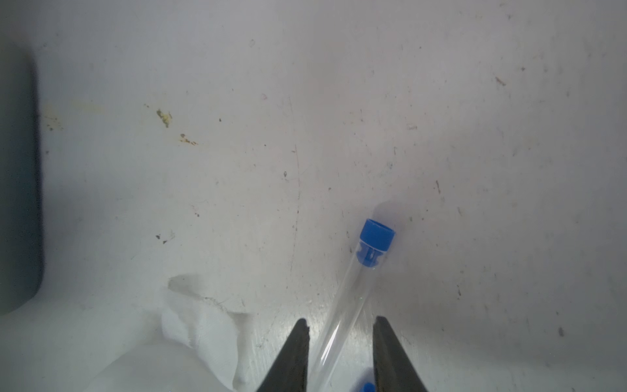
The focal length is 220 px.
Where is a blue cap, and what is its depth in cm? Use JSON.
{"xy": [377, 234], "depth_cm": 11.2}
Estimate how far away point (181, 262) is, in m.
0.15
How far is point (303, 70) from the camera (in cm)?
12.6
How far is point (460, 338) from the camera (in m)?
0.11
